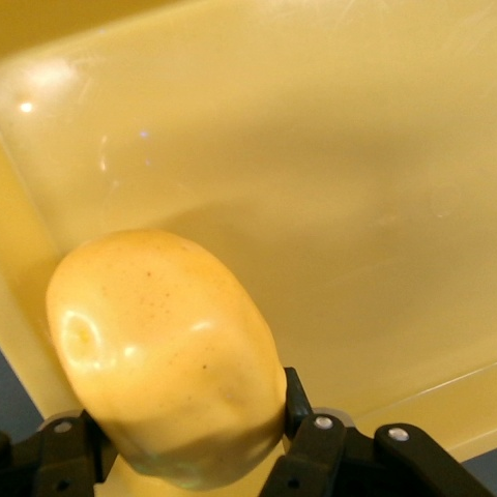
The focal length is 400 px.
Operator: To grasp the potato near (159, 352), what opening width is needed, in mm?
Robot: 57
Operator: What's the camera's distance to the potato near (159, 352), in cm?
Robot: 10.4
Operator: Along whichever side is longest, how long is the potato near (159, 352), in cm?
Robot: 8.3
